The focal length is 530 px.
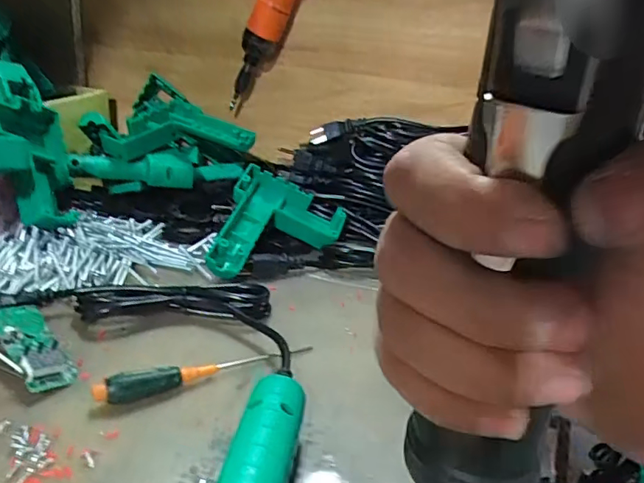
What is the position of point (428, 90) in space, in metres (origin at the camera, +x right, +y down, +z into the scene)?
(0.124, -0.176, 0.618)

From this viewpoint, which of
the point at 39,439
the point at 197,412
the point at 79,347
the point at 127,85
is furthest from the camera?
the point at 127,85

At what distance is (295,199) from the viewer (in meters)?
0.577

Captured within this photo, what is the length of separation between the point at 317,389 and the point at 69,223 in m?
0.301

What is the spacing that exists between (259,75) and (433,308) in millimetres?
599

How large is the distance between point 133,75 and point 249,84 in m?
0.193

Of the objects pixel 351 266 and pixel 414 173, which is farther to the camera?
pixel 351 266

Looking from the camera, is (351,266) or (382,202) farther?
(382,202)

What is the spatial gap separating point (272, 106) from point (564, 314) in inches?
24.07

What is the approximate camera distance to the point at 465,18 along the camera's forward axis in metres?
0.591

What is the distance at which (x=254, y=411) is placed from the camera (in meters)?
0.278

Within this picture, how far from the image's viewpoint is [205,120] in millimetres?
640

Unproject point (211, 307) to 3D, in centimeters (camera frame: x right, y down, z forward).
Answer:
(-9.0, 5.3, 42.8)

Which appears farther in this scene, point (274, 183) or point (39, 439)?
point (274, 183)

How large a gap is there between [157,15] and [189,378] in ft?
1.823

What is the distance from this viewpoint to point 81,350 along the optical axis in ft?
1.243

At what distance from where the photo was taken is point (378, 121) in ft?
2.067

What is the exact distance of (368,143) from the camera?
60.9 cm

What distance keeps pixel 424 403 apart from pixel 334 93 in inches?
22.16

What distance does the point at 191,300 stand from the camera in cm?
42.4

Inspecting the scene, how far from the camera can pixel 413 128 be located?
609mm

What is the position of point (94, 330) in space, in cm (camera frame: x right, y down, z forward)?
(-17.5, 6.9, 40.6)

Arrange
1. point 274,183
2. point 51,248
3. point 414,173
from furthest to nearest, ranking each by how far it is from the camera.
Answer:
point 274,183 → point 51,248 → point 414,173
